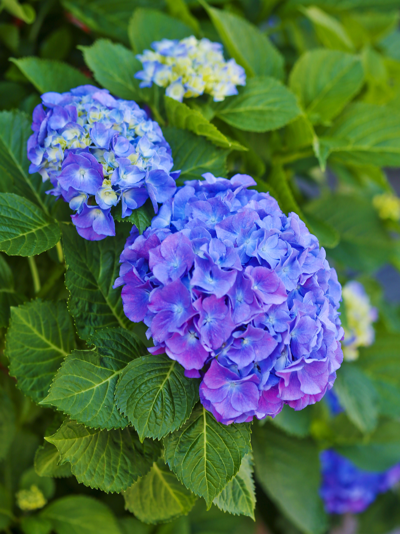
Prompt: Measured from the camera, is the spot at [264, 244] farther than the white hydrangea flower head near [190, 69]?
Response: no

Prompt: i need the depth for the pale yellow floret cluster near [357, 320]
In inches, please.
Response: 29.9

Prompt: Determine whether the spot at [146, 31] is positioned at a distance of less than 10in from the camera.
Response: no

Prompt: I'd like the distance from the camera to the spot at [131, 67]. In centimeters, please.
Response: 57.9

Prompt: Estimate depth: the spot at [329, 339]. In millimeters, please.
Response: 437

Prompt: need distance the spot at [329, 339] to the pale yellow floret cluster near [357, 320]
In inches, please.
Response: 13.2

